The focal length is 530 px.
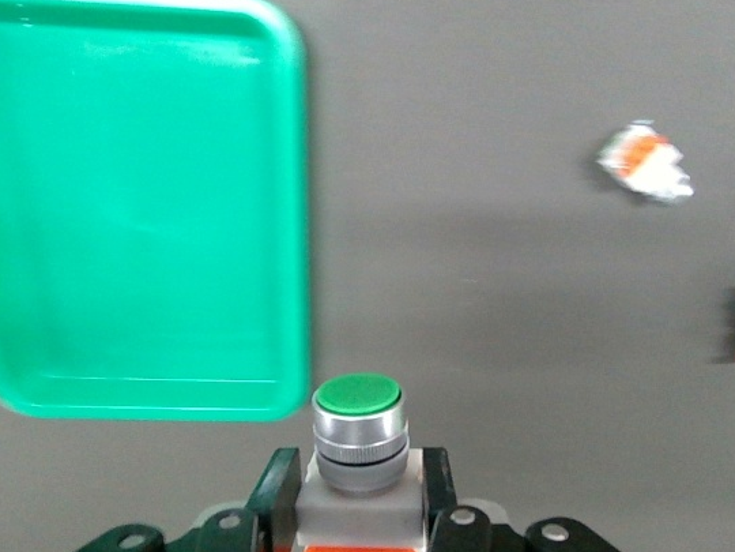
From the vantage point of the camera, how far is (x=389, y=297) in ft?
1.488

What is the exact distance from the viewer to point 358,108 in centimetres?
40.3

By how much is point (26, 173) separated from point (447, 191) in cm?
32.6

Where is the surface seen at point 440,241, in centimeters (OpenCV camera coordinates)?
(6.1, -2.8, 43.7)

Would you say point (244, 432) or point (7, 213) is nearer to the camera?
point (7, 213)

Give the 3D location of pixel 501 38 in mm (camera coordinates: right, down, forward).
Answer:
(98, -172, 386)

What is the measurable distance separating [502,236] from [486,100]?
10.8cm

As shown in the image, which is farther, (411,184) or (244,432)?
(244,432)

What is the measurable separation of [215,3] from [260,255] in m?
0.182

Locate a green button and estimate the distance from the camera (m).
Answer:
(357, 432), 0.139 m

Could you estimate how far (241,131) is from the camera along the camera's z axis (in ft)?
1.340

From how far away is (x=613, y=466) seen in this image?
51.3 cm

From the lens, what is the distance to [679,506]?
0.530 m

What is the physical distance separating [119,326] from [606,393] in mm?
447

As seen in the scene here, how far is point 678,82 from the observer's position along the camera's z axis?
39.4cm

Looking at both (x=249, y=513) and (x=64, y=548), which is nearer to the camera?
(x=249, y=513)

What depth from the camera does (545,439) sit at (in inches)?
19.78

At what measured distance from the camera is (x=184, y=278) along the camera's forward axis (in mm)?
448
